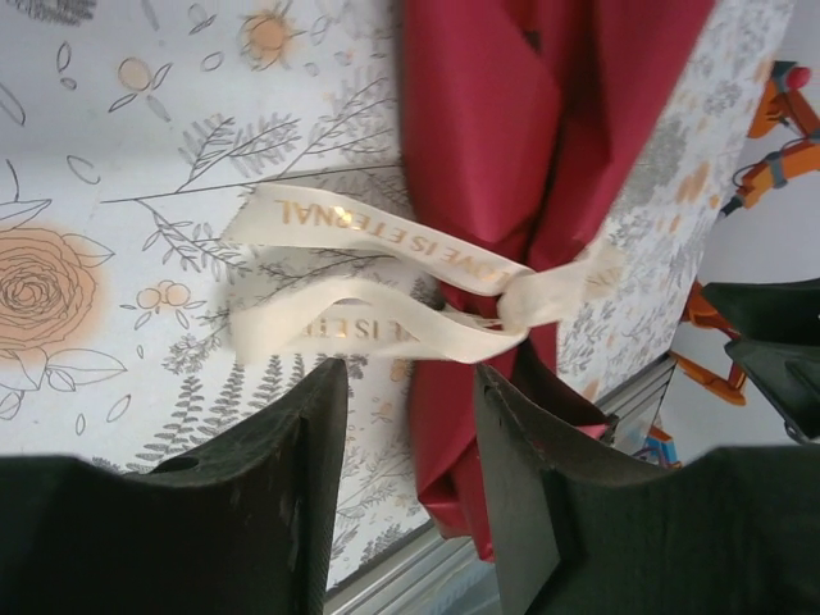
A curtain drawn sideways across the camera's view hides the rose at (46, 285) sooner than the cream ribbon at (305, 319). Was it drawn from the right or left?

left

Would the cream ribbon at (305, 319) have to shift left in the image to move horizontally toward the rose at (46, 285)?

yes

